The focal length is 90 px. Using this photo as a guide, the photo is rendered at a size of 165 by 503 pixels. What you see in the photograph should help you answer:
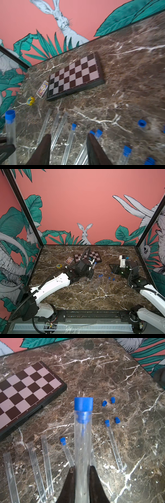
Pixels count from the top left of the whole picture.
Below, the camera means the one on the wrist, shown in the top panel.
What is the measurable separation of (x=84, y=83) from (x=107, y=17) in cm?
30.2

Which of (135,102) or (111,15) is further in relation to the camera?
(111,15)

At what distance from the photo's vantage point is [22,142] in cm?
40.7

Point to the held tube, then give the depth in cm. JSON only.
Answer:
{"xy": [10, 132], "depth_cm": 14.5}

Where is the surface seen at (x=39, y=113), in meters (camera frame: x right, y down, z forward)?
(-0.226, 0.149, 0.449)

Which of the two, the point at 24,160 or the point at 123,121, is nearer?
the point at 123,121

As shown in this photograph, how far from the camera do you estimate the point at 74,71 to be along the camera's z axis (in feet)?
1.385

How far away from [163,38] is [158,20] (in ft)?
0.282

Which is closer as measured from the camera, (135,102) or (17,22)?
(135,102)

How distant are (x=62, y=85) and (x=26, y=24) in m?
0.397

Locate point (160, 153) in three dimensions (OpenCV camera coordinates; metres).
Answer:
(0.163, 0.144, 0.226)

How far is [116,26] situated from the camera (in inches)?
18.66

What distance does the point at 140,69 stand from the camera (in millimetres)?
329

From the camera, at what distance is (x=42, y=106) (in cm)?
45.8

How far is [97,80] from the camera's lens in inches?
13.67

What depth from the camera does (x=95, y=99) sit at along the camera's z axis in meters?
0.349

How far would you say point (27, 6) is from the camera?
415mm

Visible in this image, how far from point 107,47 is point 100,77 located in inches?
6.32
